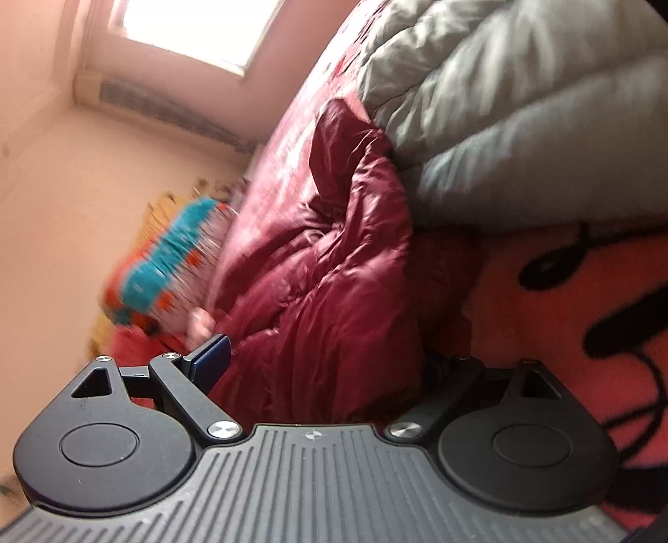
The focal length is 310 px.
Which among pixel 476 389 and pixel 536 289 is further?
pixel 536 289

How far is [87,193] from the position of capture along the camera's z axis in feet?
5.40

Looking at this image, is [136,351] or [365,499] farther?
[136,351]

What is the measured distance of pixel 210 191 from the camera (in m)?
2.23

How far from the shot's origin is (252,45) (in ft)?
5.82

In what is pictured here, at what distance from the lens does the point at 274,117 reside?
2.18 meters

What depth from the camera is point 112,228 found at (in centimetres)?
165.4

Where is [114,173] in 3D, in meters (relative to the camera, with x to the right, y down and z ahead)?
(-1.608, -0.729, 1.838)

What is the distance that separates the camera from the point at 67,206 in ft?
4.97

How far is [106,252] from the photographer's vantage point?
1563 millimetres

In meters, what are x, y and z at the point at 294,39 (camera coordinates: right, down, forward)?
(-0.242, -1.592, 1.697)

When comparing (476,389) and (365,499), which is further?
(476,389)

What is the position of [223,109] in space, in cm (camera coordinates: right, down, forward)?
(-83.3, -126.2, 210.2)

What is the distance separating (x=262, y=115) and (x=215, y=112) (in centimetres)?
39.1

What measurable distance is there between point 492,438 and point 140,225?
7.164 feet

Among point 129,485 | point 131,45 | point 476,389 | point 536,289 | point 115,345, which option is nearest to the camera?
point 129,485

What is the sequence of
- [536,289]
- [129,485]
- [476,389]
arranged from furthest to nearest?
1. [536,289]
2. [476,389]
3. [129,485]

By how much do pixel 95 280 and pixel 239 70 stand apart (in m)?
1.72

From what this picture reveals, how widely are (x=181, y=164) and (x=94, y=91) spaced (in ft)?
3.64

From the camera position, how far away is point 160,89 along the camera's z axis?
1.89m

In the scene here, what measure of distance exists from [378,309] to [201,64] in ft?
8.10

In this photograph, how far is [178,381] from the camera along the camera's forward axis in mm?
77

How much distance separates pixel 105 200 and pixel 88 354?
109.0 cm
